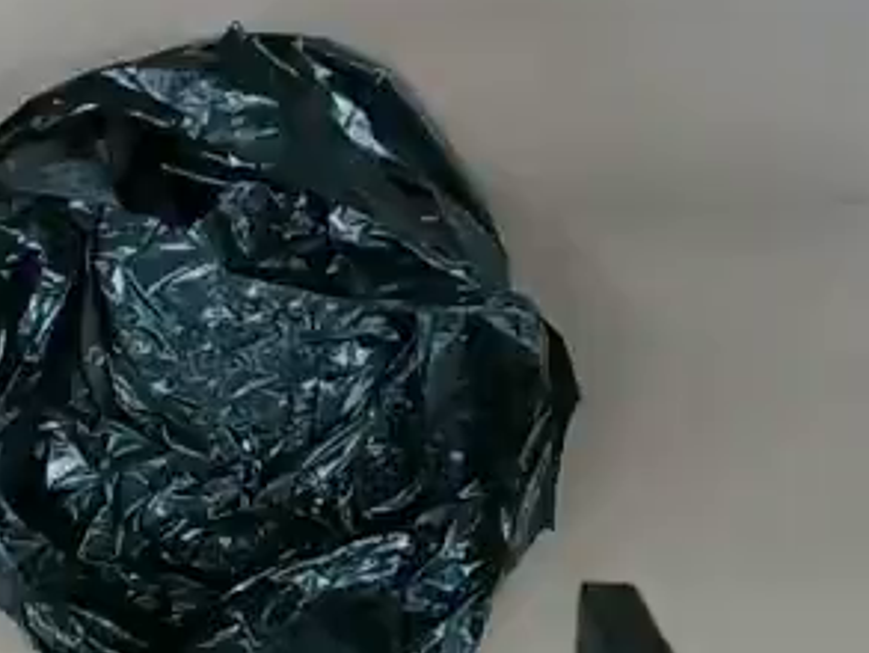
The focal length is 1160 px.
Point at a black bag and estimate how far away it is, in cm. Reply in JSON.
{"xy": [232, 396], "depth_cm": 61.3}
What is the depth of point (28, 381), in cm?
58.3
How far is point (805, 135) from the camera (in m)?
0.588
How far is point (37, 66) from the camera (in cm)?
56.4
